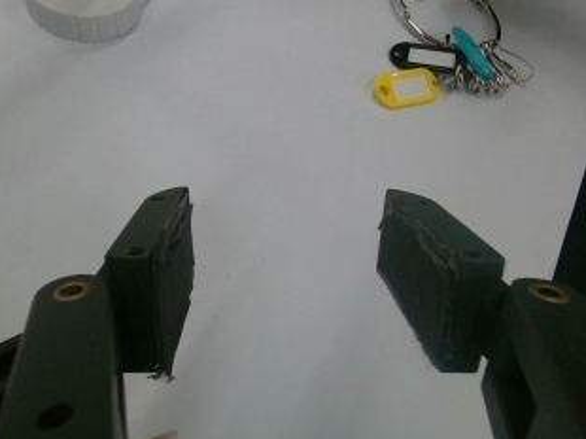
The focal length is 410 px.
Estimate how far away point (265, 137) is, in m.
0.214
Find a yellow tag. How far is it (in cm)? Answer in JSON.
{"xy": [407, 87], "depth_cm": 24.7}
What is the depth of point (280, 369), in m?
0.166
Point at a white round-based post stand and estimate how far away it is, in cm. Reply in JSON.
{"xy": [86, 21], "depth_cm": 20.7}
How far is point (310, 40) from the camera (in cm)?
25.4
